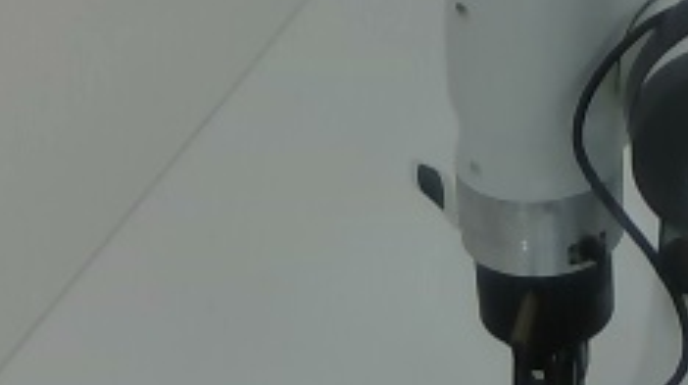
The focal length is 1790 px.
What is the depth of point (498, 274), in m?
0.954
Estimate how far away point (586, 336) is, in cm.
96.4
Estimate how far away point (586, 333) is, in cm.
96.3
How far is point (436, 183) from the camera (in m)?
0.973
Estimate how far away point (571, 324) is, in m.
0.955
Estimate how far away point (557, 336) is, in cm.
95.8
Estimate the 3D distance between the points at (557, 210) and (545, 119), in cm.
5.4
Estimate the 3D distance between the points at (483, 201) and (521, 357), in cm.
10.3
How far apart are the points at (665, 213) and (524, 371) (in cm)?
17.6
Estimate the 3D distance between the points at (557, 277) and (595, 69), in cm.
12.9
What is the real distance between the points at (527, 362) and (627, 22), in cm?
20.0
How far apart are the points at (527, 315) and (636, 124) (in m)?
0.156
